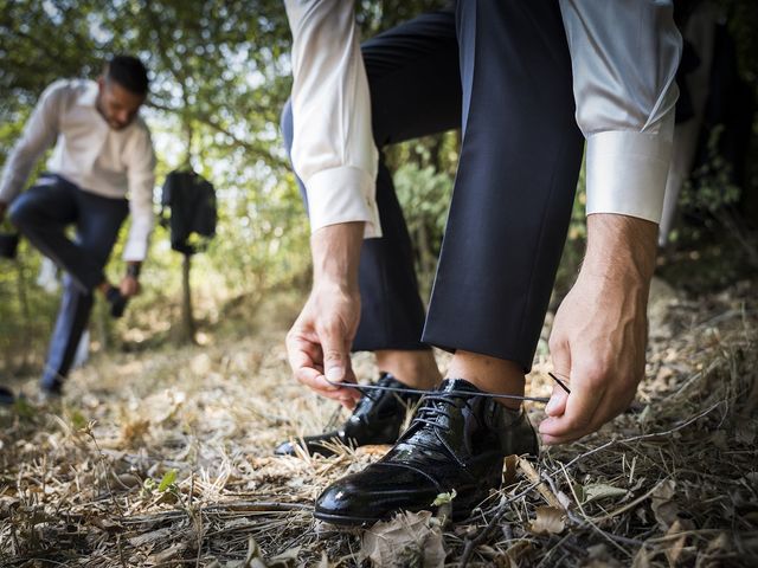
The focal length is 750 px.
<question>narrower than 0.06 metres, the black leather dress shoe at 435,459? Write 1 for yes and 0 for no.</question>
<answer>0</answer>
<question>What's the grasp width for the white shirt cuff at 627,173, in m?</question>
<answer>roughly 0.072 metres</answer>
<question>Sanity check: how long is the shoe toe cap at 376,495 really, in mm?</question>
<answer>roughly 112 millimetres</answer>
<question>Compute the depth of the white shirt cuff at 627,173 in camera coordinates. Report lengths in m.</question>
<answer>roughly 0.675 metres</answer>
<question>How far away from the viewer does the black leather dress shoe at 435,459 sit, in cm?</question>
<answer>roughly 72.9 centimetres</answer>
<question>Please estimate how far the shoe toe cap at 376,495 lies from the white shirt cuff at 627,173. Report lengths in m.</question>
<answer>roughly 0.369 metres</answer>
